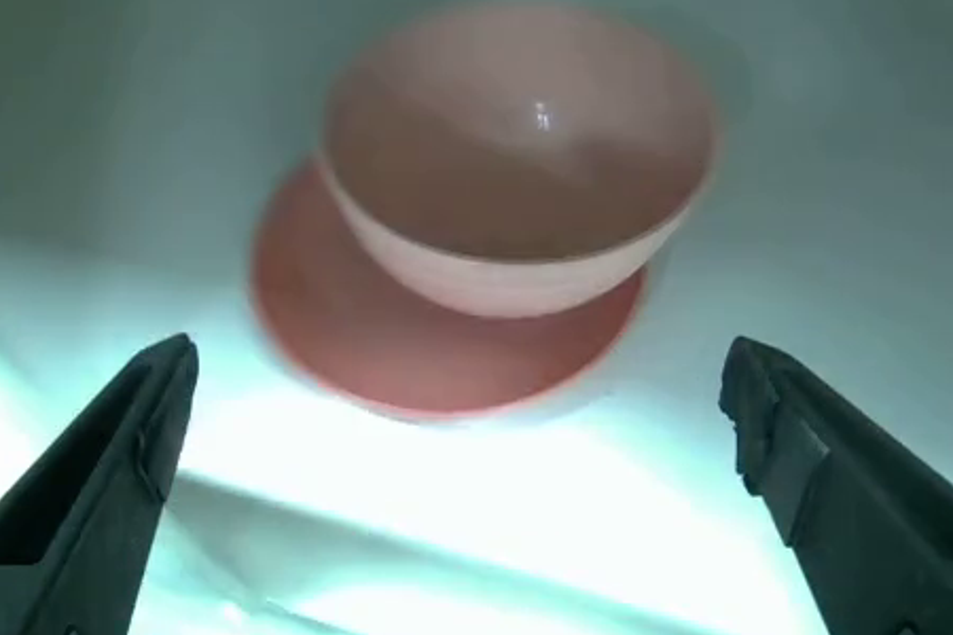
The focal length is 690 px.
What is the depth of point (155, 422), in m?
0.101
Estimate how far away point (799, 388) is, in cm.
10.4
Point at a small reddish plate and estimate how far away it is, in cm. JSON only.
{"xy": [430, 363], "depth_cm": 24.6}
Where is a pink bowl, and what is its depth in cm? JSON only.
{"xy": [519, 140], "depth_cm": 27.3}
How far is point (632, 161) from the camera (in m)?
0.249
